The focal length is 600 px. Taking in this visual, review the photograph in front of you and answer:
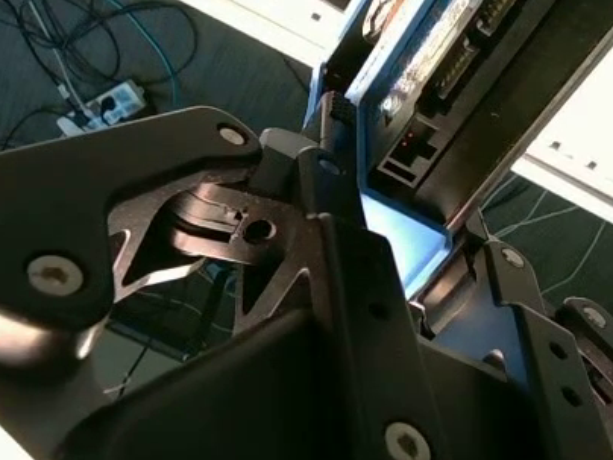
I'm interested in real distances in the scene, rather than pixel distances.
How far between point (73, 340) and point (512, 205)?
1.55m

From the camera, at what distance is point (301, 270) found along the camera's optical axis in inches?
3.91

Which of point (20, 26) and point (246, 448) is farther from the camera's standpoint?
point (20, 26)

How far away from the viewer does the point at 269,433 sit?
70 mm

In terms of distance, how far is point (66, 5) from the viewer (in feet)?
4.36

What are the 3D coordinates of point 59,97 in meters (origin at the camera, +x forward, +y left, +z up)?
(1.458, 0.596, 0.321)

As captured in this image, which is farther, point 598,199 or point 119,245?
point 598,199

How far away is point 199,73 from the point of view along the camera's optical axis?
1.39m

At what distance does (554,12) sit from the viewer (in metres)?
0.12

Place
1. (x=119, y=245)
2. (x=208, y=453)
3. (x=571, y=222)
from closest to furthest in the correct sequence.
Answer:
(x=208, y=453) < (x=119, y=245) < (x=571, y=222)

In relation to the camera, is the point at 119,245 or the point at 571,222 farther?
the point at 571,222

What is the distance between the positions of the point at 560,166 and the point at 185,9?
102.0 cm

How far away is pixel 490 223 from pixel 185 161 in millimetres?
1542

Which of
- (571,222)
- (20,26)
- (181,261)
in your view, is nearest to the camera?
(181,261)

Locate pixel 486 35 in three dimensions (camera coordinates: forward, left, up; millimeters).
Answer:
(122, -37, 40)

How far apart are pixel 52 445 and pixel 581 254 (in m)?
1.71

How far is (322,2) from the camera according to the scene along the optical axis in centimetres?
47.6

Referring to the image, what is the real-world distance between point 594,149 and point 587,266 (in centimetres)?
120.0

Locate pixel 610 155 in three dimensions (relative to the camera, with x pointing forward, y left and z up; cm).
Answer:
(52.2, -27.2, 6.6)

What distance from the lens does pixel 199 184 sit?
107 mm

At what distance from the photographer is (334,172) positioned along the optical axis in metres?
0.12

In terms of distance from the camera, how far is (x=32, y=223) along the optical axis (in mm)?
74

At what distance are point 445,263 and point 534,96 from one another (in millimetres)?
44
